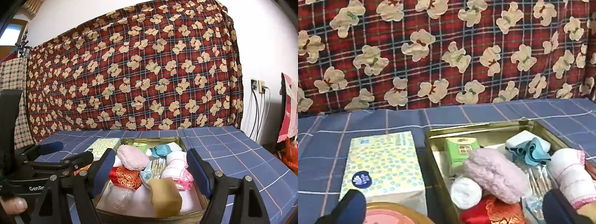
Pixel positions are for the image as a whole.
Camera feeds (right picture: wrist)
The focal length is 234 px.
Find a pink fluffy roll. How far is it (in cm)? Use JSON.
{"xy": [494, 174], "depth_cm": 21.6}
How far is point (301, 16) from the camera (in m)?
0.365
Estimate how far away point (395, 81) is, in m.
0.516
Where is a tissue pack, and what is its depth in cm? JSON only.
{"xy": [383, 168], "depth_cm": 25.4}
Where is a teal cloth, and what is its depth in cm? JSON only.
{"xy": [530, 153], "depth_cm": 27.7}
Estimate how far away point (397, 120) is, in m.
0.491
